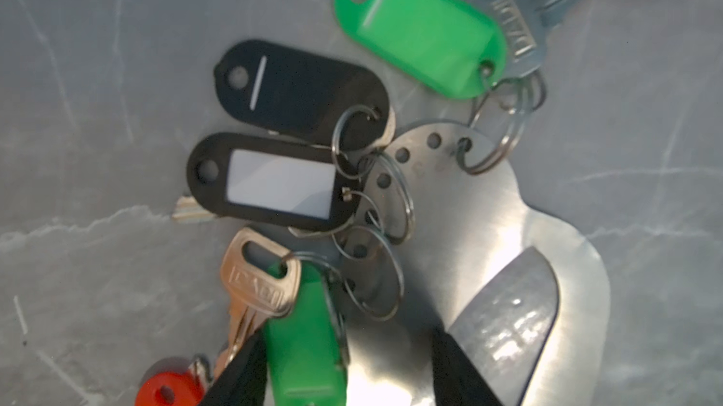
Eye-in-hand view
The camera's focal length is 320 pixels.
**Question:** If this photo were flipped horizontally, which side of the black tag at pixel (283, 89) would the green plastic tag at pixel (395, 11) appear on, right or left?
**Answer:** left

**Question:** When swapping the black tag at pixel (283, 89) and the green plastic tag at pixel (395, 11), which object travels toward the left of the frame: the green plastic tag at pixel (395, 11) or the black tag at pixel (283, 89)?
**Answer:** the green plastic tag

